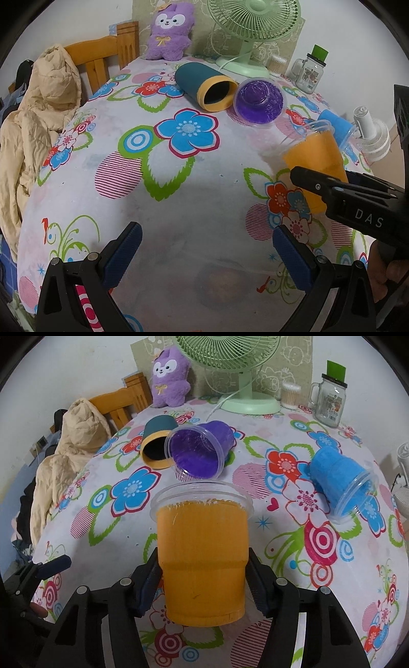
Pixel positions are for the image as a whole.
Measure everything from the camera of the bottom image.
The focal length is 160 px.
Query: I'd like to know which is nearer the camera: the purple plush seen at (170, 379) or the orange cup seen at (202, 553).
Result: orange cup
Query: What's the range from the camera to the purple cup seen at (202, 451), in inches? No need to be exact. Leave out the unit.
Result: 9
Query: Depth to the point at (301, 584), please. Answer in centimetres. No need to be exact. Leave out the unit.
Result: 12
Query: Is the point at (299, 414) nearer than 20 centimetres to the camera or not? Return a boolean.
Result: False
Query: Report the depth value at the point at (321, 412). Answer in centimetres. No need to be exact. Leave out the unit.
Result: 25
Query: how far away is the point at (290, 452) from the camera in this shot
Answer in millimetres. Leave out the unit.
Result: 216
